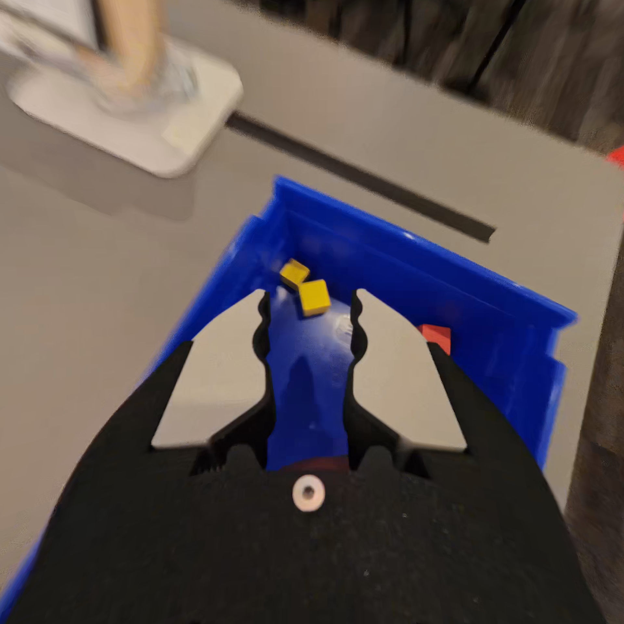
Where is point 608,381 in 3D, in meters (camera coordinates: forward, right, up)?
(0.982, 1.114, -0.260)

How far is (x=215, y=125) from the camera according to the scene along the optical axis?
0.306 metres

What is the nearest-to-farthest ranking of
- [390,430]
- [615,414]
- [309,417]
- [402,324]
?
[390,430]
[402,324]
[309,417]
[615,414]

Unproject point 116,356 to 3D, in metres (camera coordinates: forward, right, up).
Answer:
(0.246, -0.183, -0.042)

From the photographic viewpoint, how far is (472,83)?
4.091 ft

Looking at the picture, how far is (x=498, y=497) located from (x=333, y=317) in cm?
21.3

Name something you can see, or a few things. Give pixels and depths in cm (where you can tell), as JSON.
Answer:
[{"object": "red cube", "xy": [437, 336]}, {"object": "stand", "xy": [128, 111], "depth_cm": 29.9}]

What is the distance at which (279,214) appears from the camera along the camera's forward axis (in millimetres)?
194

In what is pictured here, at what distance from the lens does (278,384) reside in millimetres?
245

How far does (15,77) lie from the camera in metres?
0.314

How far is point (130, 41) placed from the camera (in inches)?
5.95

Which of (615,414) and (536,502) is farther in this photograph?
(615,414)

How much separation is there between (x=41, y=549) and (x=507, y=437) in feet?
0.317

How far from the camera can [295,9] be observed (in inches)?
52.66

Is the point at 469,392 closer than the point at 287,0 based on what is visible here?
Yes

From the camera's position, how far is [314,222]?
7.80 inches

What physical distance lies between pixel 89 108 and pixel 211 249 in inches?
9.06

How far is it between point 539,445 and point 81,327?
368mm
